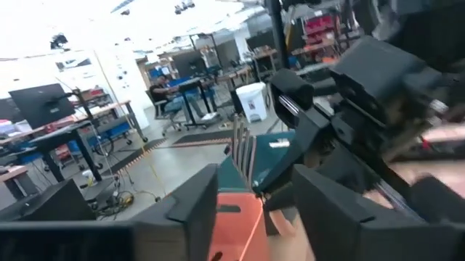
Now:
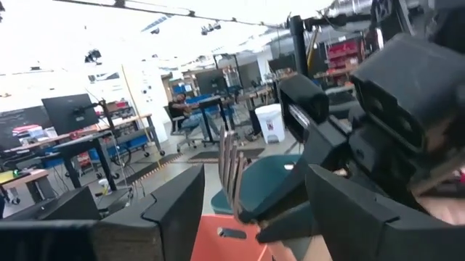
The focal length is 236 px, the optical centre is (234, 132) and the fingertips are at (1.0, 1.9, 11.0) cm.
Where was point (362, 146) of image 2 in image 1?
[342, 126]
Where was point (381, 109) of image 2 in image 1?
[355, 95]
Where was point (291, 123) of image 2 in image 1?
[282, 112]
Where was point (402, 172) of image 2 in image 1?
[373, 144]
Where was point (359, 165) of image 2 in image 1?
[340, 141]
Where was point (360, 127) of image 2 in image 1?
[339, 110]
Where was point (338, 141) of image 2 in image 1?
[323, 123]
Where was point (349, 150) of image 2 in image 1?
[332, 130]
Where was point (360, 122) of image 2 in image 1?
[340, 107]
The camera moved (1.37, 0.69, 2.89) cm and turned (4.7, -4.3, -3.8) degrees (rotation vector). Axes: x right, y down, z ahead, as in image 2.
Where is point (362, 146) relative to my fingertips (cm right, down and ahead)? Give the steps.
In image 1: (342, 126)
Lens distortion: small
Without the rotation = (342, 126) rotated by (-4.7, 4.3, 3.8) degrees = (364, 154)
Parallax in y = 154 - 146 = 8 px, too small to triangulate
Estimated depth ≈ 15.9 cm
Right of the camera = (x - centre x) × depth / focal length = (362 - 234) × 15.9 / 236 = 8.6 cm
Down from the camera = (y - centre y) × depth / focal length = (146 - 132) × 15.9 / 236 = 0.9 cm
From the fingertips = (right, down, depth) - fingertips = (8.6, 0.9, 15.9) - (1.0, 1.9, 11.0) = (7.6, -1.0, 4.9) cm
Between the fingers? no
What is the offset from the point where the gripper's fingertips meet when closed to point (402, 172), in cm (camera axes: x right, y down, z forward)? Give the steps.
In image 1: (373, 144)
Lens distortion: small
Without the rotation = (373, 144) rotated by (-4.7, 4.3, 3.8) degrees = (398, 175)
Parallax in x = 398 - 402 = -4 px, too small to triangulate
Estimated depth ≈ 14.5 cm
Right of the camera = (x - centre x) × depth / focal length = (402 - 234) × 14.5 / 236 = 10.3 cm
Down from the camera = (y - centre y) × depth / focal length = (172 - 132) × 14.5 / 236 = 2.5 cm
From the fingertips = (right, down, depth) - fingertips = (10.3, 2.5, 14.5) - (1.0, 1.9, 11.0) = (9.3, 0.6, 3.5) cm
Between the fingers? no
